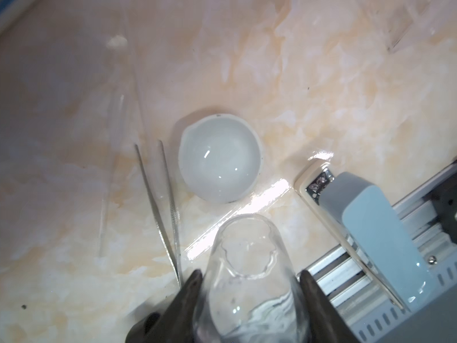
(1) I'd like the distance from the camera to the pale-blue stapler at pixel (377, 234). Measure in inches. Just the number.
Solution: 5.1
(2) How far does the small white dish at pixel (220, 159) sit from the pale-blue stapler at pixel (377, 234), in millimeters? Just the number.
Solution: 125
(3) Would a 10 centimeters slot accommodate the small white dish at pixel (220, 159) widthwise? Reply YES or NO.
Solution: YES.
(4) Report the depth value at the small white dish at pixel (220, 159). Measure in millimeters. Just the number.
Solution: 159
